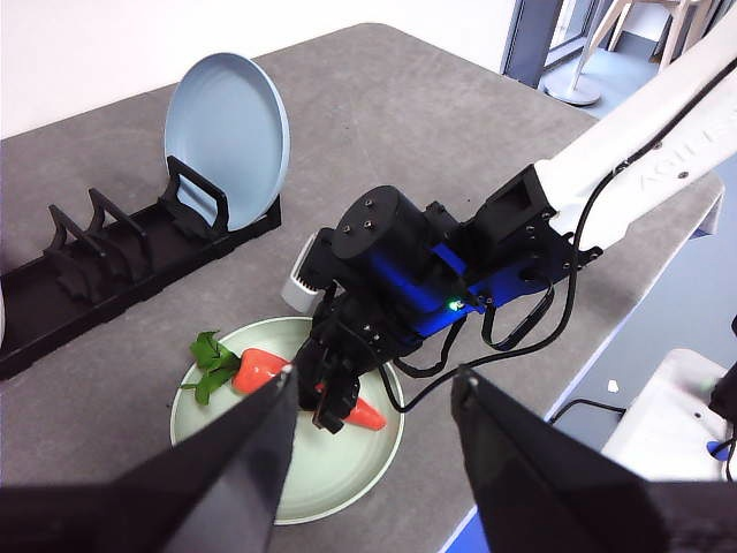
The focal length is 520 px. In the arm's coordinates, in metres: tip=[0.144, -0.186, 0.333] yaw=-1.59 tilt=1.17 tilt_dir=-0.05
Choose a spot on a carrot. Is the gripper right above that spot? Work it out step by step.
Carrot: at (263, 369)
Where the gripper would land: below the image
Gap right in the image: about -0.084 m
Gap up in the image: about 0.223 m
Image right, in the arm's axes = (cos(yaw), sin(yaw)) = (cos(-1.59), sin(-1.59)) = (-0.019, -1.000)
Image up, in the arm's axes = (-sin(yaw), cos(yaw)) = (1.000, -0.019)
Move = gap right * image right + gap up * image up = -0.084 * (-0.019, -1.000) + 0.223 * (1.000, -0.019) = (0.225, 0.080) m
Goal = tip + move = (0.144, -0.186) + (0.225, 0.080) = (0.369, -0.106) m
Length of the move = sqrt(0.225^2 + 0.080^2) = 0.239 m
Lined up (within 0.02 m)? 0.239 >= 0.02, so no
